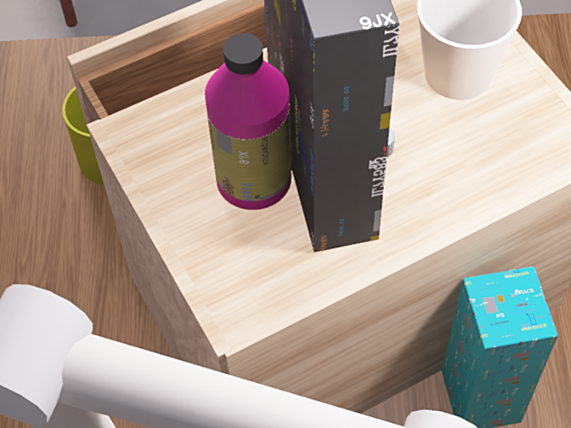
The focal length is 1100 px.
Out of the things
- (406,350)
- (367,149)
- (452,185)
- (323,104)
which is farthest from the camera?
(406,350)

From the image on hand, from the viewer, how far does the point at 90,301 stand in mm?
1239

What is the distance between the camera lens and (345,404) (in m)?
1.11

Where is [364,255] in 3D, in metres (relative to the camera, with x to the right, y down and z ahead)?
(0.067, 0.035, 0.933)

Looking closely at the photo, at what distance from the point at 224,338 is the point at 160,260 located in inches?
4.13

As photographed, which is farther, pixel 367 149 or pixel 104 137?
pixel 104 137

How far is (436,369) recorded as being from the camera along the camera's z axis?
117.4 centimetres

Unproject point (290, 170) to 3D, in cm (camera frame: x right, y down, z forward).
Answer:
(0.4, -3.8, 95.2)

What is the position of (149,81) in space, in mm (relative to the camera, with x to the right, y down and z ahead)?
(-141, -137, 1135)

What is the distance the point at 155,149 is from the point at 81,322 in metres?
0.37

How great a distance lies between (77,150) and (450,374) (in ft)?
1.64

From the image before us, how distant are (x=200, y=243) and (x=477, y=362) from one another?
0.28 metres

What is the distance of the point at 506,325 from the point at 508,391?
0.373 ft

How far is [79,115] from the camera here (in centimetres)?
131.1

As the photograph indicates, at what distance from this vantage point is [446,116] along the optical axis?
100.9 cm

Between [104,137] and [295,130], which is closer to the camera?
[295,130]

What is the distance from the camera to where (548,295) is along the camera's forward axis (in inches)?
46.19

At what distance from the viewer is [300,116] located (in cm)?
84.6

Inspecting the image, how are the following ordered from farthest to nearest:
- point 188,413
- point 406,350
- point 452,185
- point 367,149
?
point 406,350, point 452,185, point 367,149, point 188,413

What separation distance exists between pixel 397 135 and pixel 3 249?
20.62 inches

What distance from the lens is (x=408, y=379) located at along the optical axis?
45.34 inches

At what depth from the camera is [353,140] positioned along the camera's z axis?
80.8 centimetres
